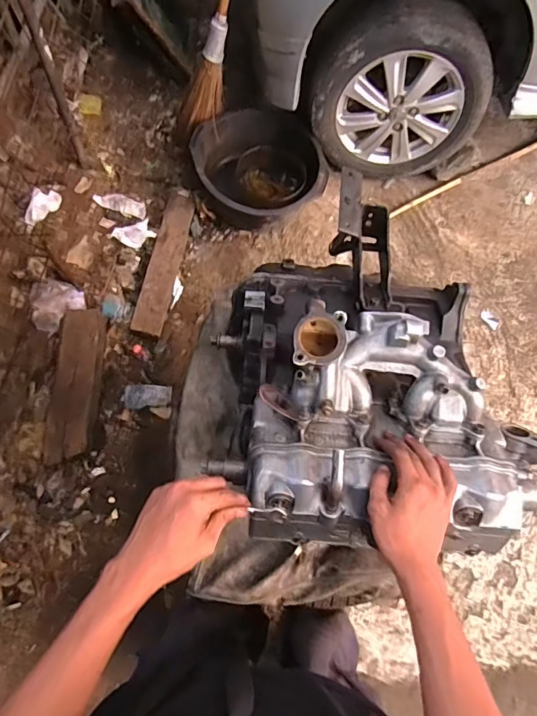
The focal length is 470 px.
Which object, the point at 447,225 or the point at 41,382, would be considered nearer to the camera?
the point at 41,382

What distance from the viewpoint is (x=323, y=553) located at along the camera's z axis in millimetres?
727

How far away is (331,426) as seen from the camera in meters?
0.582

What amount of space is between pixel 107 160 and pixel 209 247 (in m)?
0.478

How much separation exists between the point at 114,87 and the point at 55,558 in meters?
1.603

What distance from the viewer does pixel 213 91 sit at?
59.65 inches

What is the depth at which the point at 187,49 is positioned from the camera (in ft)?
5.940

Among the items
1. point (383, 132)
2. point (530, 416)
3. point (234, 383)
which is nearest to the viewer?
point (234, 383)

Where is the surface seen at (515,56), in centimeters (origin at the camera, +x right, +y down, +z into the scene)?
(72.6, -88.6, 138.7)

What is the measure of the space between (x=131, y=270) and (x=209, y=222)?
1.039 ft

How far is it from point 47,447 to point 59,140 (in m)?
0.980

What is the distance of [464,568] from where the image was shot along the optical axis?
128.2 centimetres

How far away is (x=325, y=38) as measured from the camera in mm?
1460

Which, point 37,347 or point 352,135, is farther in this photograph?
point 352,135

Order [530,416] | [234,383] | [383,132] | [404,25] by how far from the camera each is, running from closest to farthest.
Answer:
[234,383] → [404,25] → [530,416] → [383,132]

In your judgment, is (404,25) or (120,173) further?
(120,173)

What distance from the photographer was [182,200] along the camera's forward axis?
160.7 centimetres

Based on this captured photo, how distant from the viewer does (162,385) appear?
1450 mm

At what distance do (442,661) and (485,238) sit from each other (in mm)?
1551

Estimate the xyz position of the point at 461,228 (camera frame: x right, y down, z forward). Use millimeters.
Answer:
(684, -458, 1669)

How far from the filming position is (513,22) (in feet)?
4.309

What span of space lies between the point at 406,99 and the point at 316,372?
1267mm

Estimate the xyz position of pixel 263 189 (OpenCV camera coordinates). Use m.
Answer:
(-0.017, -0.592, 1.663)
